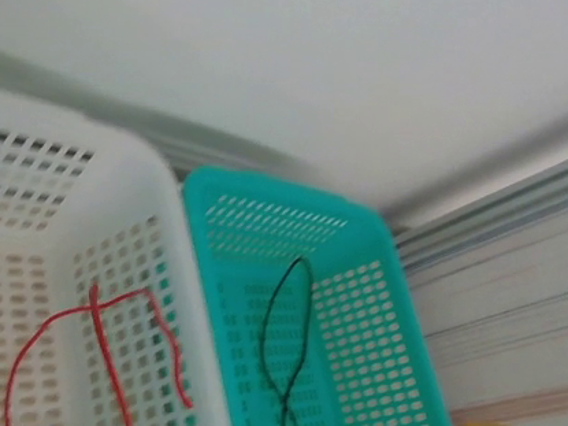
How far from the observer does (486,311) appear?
73.2 cm

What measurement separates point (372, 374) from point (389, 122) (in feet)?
0.882

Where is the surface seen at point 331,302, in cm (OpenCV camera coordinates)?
(4.9, 9.2, 55.0)

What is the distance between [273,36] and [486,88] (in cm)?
26.1

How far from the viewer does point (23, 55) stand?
39.1 cm

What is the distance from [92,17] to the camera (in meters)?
0.374

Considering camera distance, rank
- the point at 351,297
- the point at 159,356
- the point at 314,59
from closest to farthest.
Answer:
the point at 159,356 → the point at 314,59 → the point at 351,297

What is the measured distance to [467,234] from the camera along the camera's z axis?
2.494 feet

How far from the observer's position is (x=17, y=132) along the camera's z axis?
287mm

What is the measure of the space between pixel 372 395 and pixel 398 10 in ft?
1.115

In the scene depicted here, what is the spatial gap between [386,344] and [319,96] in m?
0.245

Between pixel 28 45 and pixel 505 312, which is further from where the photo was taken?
pixel 505 312

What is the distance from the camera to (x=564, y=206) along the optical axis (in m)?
0.691

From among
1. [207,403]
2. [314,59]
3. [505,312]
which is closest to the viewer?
[207,403]

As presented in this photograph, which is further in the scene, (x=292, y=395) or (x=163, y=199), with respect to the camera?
(x=292, y=395)

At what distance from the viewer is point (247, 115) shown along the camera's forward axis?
52.6 cm

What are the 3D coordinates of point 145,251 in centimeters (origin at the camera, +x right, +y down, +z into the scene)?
(-8.8, 2.5, 33.4)

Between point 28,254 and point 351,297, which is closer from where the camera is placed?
point 28,254

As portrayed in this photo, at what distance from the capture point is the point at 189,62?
0.440m

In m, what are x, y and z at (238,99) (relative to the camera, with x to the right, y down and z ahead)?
(-0.042, -0.104, 0.500)

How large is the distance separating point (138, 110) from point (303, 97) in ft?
0.507

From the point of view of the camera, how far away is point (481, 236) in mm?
751

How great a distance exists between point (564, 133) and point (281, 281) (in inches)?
16.98
